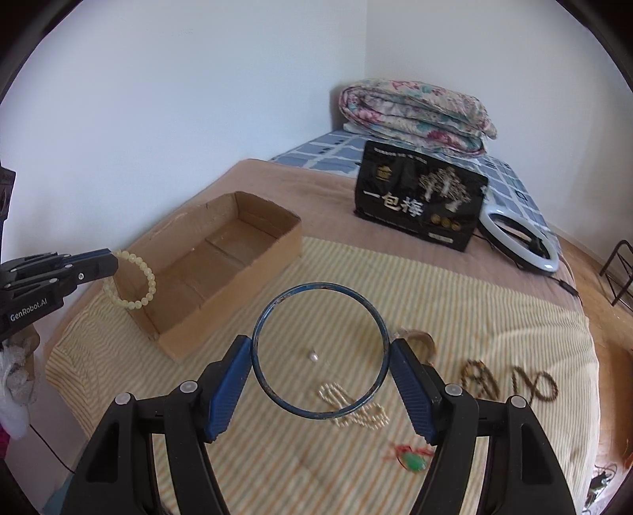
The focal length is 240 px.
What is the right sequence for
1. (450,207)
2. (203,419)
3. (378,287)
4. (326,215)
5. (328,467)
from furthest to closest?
(326,215) → (450,207) → (378,287) → (328,467) → (203,419)

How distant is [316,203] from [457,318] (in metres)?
0.358

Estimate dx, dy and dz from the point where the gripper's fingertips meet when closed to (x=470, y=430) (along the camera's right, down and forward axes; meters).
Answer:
(0.044, 0.010, -0.078)

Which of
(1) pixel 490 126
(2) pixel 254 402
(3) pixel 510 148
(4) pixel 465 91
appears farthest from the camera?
(3) pixel 510 148

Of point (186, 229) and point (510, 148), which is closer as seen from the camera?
point (186, 229)

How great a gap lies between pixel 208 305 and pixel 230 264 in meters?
0.126

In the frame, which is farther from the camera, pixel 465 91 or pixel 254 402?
pixel 465 91

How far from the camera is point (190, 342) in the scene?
0.248 meters

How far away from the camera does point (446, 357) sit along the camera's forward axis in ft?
0.848

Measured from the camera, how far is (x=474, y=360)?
24.8 centimetres

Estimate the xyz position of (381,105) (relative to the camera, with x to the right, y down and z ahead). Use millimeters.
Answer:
(289, -779, 895)

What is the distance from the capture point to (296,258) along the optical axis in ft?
1.242

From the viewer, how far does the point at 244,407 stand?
0.222 m

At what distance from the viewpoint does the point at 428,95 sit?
759 millimetres

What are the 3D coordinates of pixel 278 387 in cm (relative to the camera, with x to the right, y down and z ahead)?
(-4.3, 12.0, 24.0)

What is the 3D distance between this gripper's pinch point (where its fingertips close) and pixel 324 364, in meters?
0.144

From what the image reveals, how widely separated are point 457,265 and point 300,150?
2.326 ft

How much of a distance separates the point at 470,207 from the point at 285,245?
0.322 metres

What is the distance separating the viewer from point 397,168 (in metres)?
0.390

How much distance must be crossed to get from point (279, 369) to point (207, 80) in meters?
0.637

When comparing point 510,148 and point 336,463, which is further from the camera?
point 510,148

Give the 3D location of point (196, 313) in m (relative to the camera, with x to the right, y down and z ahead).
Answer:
(-0.128, 0.041, 0.231)

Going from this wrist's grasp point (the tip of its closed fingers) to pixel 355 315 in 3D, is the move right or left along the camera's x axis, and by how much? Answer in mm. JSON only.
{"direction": "right", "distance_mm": 46}

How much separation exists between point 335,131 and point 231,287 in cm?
111.5

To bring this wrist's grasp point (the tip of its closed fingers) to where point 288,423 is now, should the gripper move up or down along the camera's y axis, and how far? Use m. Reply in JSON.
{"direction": "down", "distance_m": 0.113}

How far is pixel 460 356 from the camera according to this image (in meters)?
0.257

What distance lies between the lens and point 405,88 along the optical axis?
787 mm
